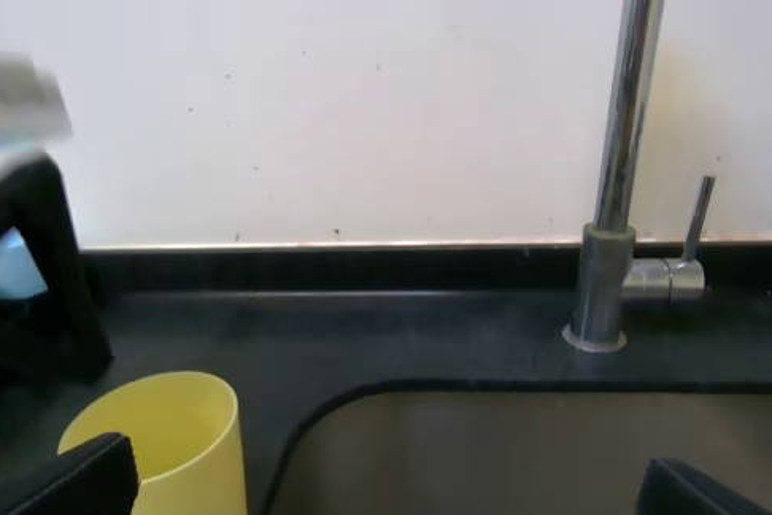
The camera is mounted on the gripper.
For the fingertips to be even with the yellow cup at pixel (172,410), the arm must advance 5.4 inches.
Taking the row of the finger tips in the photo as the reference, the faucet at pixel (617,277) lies above it.
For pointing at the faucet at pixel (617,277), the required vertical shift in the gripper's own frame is down.
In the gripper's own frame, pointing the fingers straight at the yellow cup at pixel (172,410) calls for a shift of 4.5 inches left and 4.2 inches down.
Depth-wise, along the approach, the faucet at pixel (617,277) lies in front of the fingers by 11.4 inches.
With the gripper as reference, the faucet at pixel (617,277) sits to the right.
